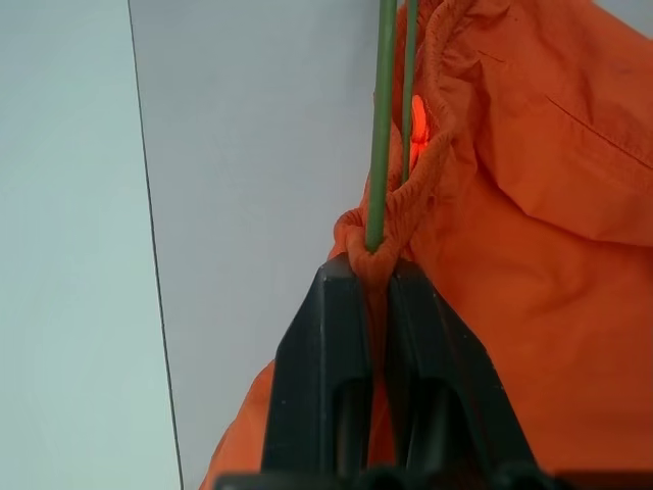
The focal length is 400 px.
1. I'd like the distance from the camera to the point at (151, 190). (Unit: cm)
approximately 33.5 cm
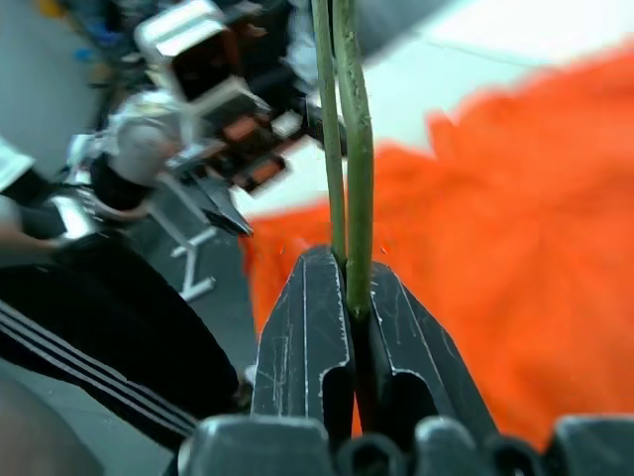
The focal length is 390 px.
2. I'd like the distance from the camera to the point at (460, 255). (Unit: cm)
approximately 29.3 cm
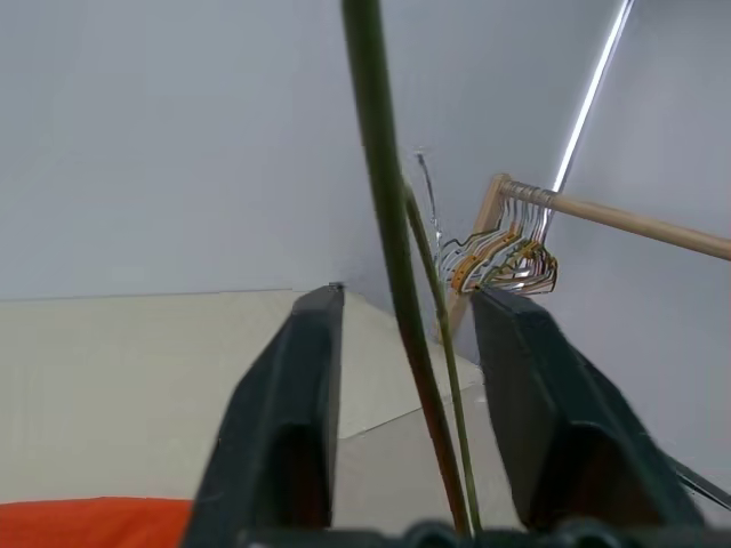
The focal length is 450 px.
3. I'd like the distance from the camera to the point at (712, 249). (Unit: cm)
approximately 67.3 cm
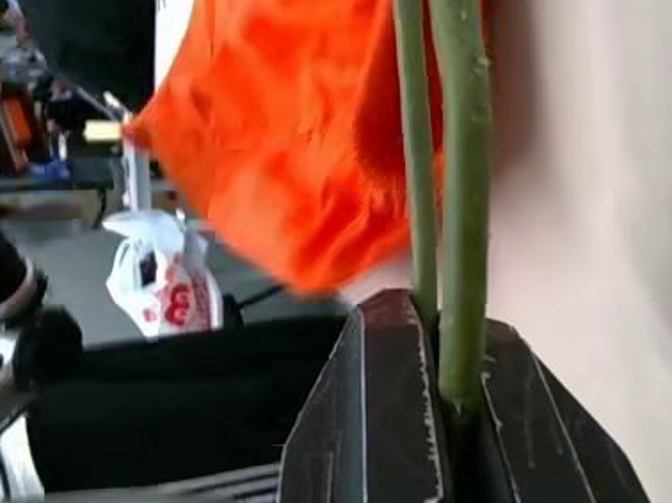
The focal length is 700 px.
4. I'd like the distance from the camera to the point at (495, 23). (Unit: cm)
approximately 16.7 cm
